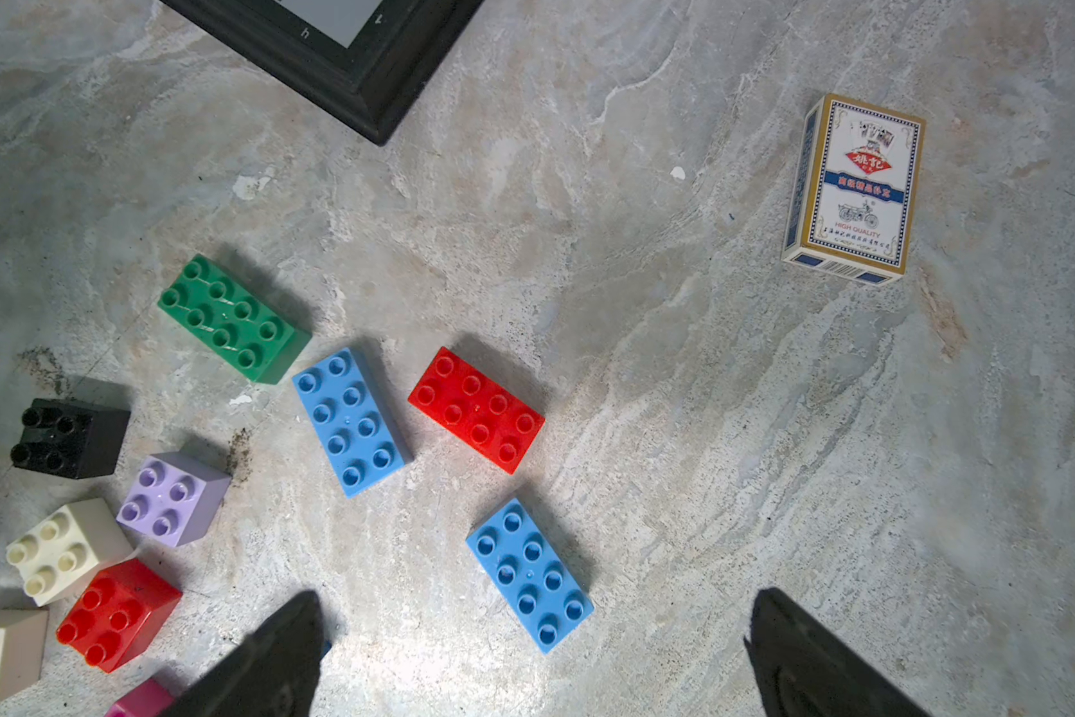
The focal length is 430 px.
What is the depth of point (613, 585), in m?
0.225
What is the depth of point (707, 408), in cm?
23.7
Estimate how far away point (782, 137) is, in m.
0.259
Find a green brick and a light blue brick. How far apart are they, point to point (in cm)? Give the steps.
Green brick: at (234, 323), depth ≈ 21.6 cm
Light blue brick: at (547, 599), depth ≈ 20.5 cm
Gap in the image plane ≈ 19.8 cm
Depth gap = 21.6 - 20.5 = 1.1 cm
Total distance = √(gap in the image plane² + depth gap²) = √(19.8² + 1.1²) = 19.8 cm
